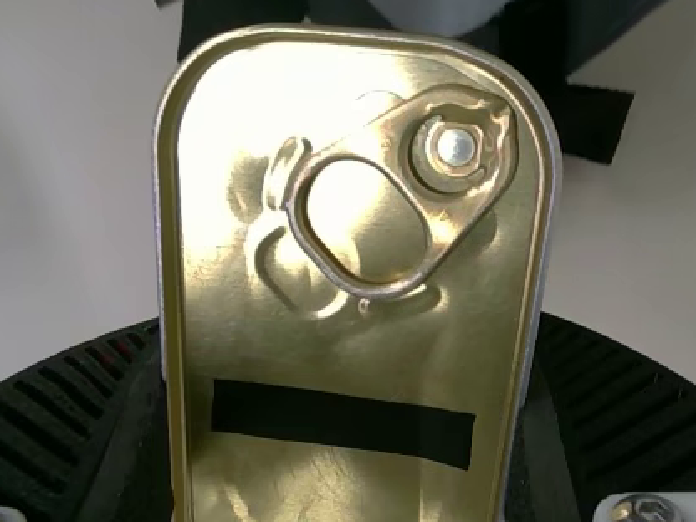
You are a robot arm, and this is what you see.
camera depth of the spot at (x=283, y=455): 0.098 m
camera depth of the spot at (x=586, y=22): 0.159 m
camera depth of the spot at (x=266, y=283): 0.094 m
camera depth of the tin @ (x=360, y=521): 0.097 m
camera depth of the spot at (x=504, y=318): 0.088 m
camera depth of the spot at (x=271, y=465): 0.098 m
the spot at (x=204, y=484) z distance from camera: 0.101 m
